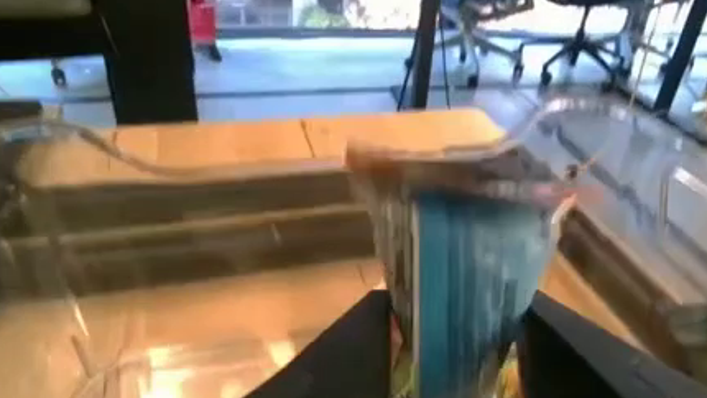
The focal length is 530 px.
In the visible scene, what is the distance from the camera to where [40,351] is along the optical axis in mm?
237

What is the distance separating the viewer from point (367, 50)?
3105 mm

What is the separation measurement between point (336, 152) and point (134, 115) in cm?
26.1

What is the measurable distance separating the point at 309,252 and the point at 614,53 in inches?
136.13

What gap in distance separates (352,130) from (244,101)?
2073mm

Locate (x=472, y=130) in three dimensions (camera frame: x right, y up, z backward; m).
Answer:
(0.094, 0.054, -0.416)

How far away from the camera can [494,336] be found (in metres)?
0.088

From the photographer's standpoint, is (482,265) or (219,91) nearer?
(482,265)

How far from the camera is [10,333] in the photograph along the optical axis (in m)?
0.244

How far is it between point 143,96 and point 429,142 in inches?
11.90

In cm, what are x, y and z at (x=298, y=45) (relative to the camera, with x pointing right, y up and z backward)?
(-30.5, 87.1, -310.5)

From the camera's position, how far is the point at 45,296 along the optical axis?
0.264m

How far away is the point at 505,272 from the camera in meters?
0.085

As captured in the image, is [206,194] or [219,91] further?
[219,91]

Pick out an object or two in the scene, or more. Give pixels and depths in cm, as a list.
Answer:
- blue-wrapped bar [451,316]: 8.7 cm

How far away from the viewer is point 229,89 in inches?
98.36

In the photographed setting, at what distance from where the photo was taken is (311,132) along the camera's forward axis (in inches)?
16.44

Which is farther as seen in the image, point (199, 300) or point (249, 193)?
point (249, 193)
